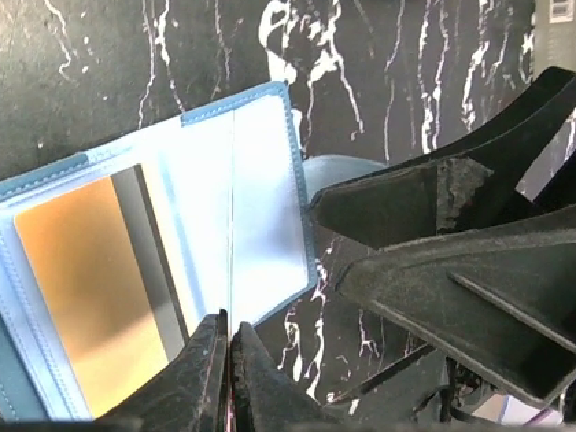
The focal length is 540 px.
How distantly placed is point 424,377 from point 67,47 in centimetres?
34.3

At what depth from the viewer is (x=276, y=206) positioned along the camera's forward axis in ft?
0.793

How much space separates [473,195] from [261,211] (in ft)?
0.294

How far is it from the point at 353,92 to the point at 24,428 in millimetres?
270

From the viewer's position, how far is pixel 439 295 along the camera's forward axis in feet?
0.587

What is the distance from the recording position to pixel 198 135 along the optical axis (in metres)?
0.207

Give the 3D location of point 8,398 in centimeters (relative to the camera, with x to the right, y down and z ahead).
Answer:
(-9.3, 6.1, 16.7)

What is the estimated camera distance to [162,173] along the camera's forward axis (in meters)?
0.194

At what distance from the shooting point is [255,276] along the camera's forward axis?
242 millimetres

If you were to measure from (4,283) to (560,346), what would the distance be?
18.0 cm

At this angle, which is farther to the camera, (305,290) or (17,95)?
(305,290)

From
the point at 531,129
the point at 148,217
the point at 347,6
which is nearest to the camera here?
the point at 148,217

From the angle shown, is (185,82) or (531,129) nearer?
(185,82)

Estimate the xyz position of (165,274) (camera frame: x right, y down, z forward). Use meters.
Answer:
(-0.047, 0.022, 0.200)

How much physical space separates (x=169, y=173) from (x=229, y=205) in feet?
0.111

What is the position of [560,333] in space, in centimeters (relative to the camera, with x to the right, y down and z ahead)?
(8.7, 3.8, 17.7)

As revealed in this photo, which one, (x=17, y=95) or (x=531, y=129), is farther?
(x=531, y=129)

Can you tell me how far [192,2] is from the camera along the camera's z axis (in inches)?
8.07

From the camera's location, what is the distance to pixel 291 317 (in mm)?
277

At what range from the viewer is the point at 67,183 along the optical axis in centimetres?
16.7

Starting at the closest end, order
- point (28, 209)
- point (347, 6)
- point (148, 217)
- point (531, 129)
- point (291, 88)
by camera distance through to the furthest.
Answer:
point (28, 209)
point (148, 217)
point (531, 129)
point (291, 88)
point (347, 6)

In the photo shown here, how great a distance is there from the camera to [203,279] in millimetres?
216
